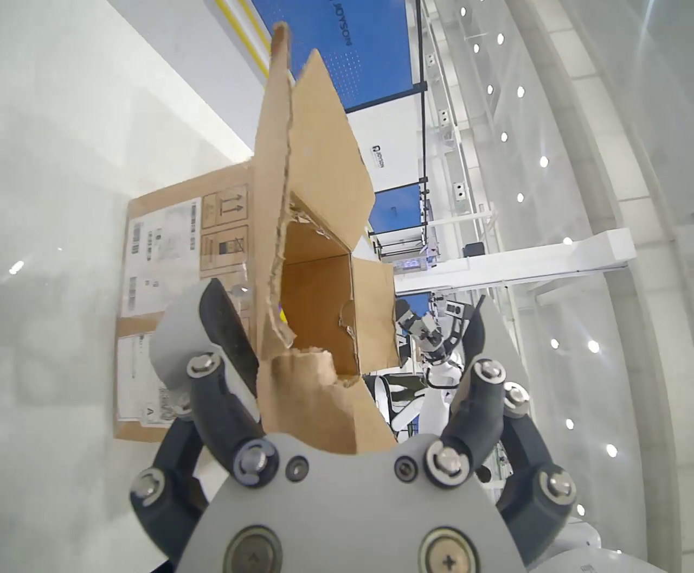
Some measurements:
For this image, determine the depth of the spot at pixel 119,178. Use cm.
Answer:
Approx. 26.0 centimeters
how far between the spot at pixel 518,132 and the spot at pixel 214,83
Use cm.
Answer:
Approx. 900.9 centimeters
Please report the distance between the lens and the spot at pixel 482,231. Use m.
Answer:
Approx. 7.930 meters
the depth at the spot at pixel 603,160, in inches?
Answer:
Approx. 218.7 inches
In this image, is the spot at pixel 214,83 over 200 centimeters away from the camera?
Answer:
No
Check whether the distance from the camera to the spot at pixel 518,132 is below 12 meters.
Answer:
Yes
